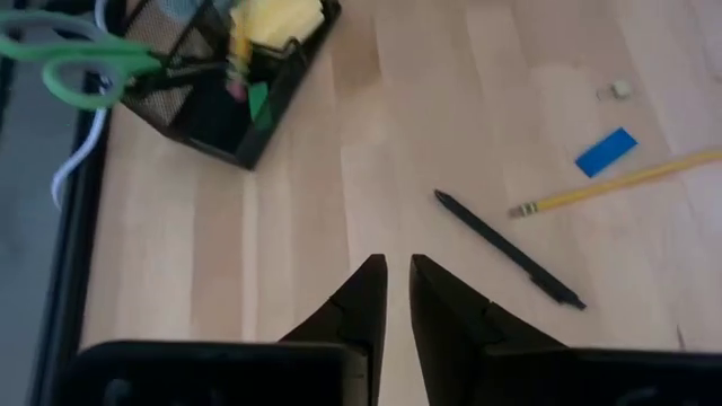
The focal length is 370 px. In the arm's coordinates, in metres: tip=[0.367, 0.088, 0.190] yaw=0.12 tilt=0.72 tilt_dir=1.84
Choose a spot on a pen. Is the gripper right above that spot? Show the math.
Pen: at (508, 248)
Where the gripper would land: (411, 315)
Gap right in the picture ≈ 0.080 m
Gap up in the picture ≈ 0.050 m
Picture right, in the arm's axes = (cos(yaw), sin(yaw)) = (cos(0.12), sin(0.12)) = (0.993, 0.120)
Picture up, in the arm's axes = (-sin(yaw), cos(yaw)) = (-0.120, 0.993)
Move = gap right × picture right + gap up × picture up = 0.080 × (0.993, 0.120) + 0.050 × (-0.120, 0.993) = (0.073, 0.059) m
New position = tip + move = (0.367, 0.088) + (0.073, 0.059) = (0.440, 0.147) m
Distance to move = √(0.073² + 0.059²) = 0.094 m
Lined up (within 0.02 m)? 0.094 ≥ 0.02, so no
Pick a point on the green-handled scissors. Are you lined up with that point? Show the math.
Green-handled scissors: at (68, 61)
Where the gripper would land: (411, 315)
Gap right in the picture ≈ -0.210 m
Gap up in the picture ≈ 0.151 m
Picture right, in the arm's axes = (cos(yaw), sin(yaw)) = (cos(0.12), sin(0.12)) = (0.993, 0.120)
Picture up, in the arm's axes = (-sin(yaw), cos(yaw)) = (-0.120, 0.993)
Move = gap right × picture right + gap up × picture up = -0.210 × (0.993, 0.120) + 0.151 × (-0.120, 0.993) = (-0.227, 0.125) m
New position = tip + move = (0.367, 0.088) + (-0.227, 0.125) = (0.140, 0.213) m
Distance to move = √((-0.227)² + 0.125²) = 0.259 m
Lined up (within 0.02 m)? 0.259 ≥ 0.02, so no
